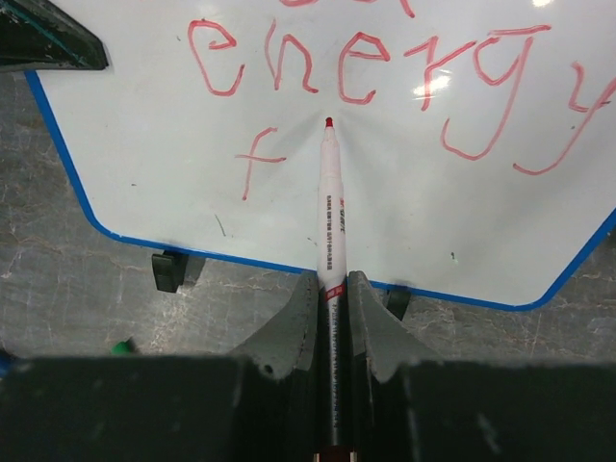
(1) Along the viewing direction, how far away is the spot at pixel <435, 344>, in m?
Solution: 0.290 metres.
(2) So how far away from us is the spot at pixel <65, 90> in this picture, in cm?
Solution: Estimated at 20.6 centimetres.
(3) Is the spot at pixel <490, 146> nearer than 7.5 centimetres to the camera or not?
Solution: Nope.
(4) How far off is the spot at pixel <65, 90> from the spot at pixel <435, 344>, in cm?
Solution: Roughly 26.7 centimetres.
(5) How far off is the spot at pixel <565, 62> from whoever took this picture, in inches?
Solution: The spot at pixel <565, 62> sits about 5.9 inches away.
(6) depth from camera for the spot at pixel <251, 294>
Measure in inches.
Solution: 11.7 inches from the camera.
